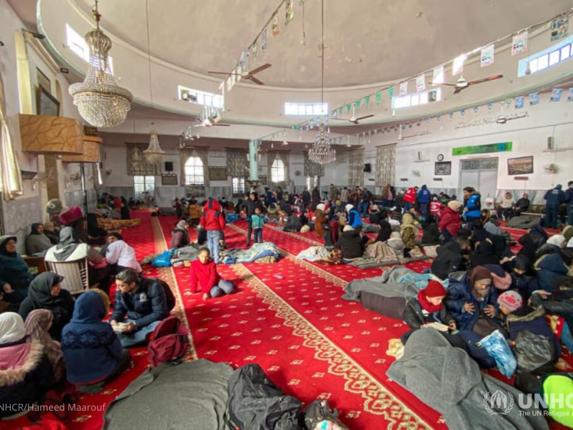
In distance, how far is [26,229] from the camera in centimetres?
526

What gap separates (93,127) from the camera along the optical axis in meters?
8.03

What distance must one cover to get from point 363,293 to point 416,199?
10577 millimetres

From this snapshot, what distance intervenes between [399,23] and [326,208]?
8099 millimetres

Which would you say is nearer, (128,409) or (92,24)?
(128,409)

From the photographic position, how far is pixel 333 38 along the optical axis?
1309 centimetres

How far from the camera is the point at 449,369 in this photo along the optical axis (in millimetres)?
2185

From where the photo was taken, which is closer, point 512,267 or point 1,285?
point 1,285

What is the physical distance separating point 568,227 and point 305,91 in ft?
43.1

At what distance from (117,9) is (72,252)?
9.54 meters

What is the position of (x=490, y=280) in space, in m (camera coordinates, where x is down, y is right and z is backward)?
(0.63, 1.95, -3.02)

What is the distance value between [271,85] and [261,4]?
4.63 m

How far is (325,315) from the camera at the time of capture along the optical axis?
3738 mm

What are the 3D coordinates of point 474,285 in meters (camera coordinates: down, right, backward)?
(0.69, 1.83, -3.07)

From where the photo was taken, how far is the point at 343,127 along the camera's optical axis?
54.2 ft

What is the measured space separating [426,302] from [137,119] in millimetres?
13741

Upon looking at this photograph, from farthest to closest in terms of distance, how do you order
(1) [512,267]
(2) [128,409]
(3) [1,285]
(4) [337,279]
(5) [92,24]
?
(5) [92,24], (4) [337,279], (1) [512,267], (3) [1,285], (2) [128,409]

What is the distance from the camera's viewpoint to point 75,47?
8.51 meters

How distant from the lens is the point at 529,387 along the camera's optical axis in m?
2.21

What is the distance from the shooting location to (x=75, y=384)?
7.81ft

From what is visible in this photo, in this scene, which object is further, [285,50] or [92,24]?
[285,50]

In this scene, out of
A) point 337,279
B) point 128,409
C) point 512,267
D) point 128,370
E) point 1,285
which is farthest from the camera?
point 337,279

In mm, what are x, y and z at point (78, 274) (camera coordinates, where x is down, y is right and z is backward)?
(712, -2470, -3780)
